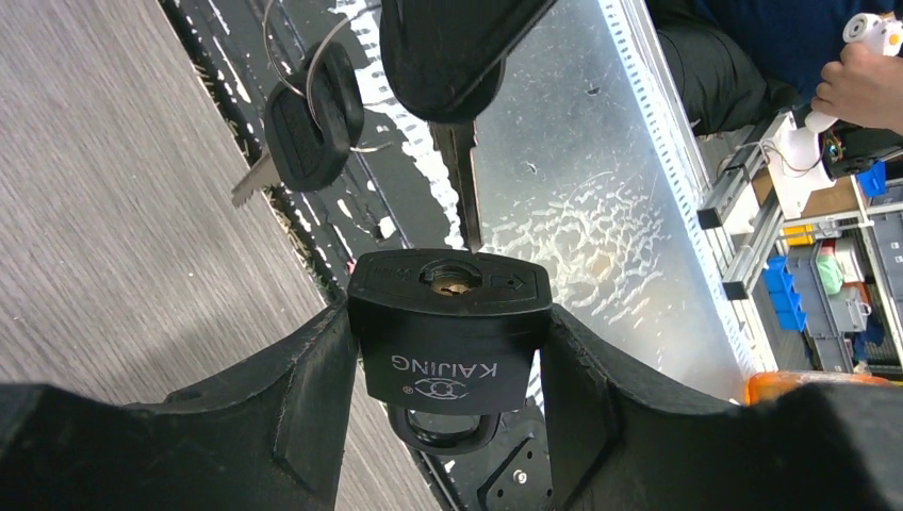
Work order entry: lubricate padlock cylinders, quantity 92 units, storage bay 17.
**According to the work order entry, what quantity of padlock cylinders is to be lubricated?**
92 units

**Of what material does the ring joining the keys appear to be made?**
Silver-coloured metal

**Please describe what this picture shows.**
A gripper with two dark fingers holds a padlock above a work surface while a key points towards its keyhole and another key hangs from a ring, with a person and storage bins in the background.

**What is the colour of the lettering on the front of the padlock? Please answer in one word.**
White

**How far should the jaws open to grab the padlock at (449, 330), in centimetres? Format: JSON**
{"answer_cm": 4.9}

